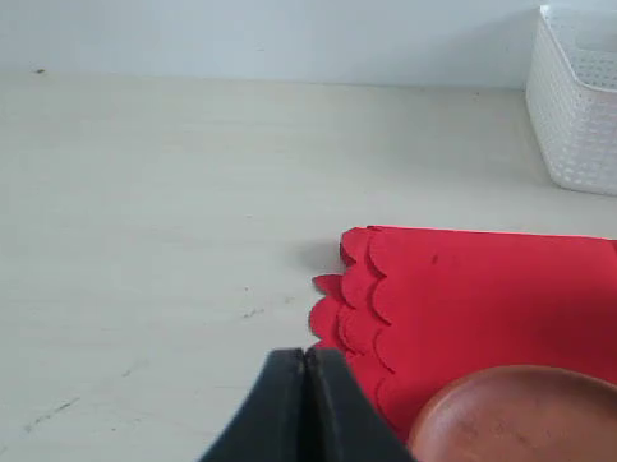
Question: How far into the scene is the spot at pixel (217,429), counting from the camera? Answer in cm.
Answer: 30.5

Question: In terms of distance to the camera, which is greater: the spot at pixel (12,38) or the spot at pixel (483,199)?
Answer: spot at pixel (12,38)

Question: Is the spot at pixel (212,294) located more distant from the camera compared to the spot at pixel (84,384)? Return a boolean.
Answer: true

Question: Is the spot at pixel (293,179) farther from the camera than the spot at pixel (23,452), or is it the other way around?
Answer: spot at pixel (293,179)

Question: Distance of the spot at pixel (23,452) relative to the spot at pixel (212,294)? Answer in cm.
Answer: 13.3

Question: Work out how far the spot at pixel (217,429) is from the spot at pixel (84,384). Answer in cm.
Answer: 7.5

